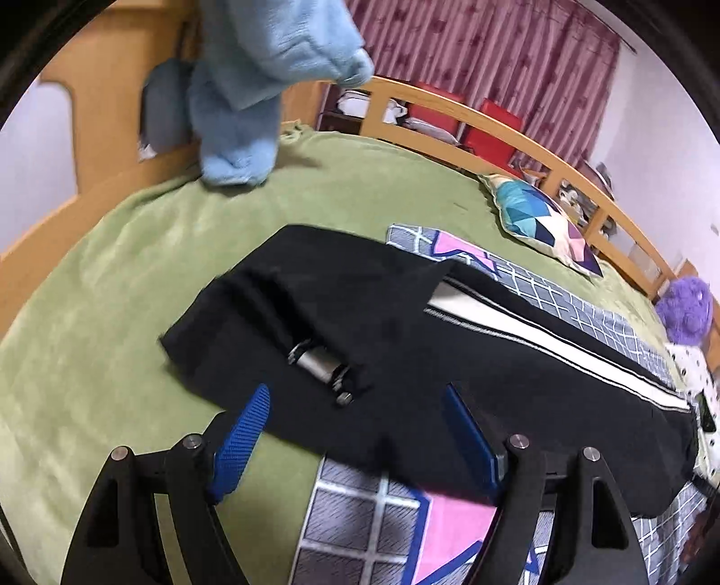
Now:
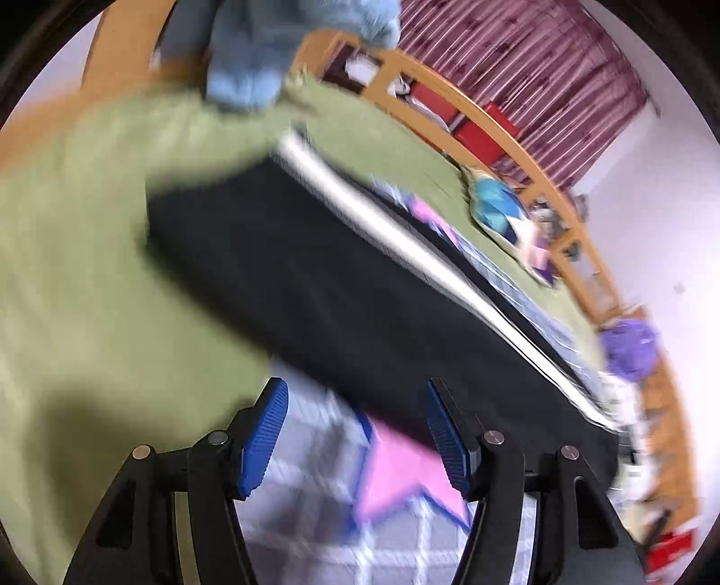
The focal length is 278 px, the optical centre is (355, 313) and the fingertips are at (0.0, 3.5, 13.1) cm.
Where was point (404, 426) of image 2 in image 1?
[462, 492]
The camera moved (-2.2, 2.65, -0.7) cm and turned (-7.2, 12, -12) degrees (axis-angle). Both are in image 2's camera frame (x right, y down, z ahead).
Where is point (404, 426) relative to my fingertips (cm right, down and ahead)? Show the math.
Same point in image 1: (462, 492)
Lens distortion: too large to triangulate
Depth by eye ≈ 17.4 cm
Right of the camera ≈ 3.3 cm
Down from the camera ≈ 7.6 cm
From the fingertips = (right, down, depth) − fingertips = (3.3, 7.6, 17.4) − (0.0, 3.5, 13.1) = (3.3, 4.1, 4.3) cm
Would closing now pinch that exact spot? no
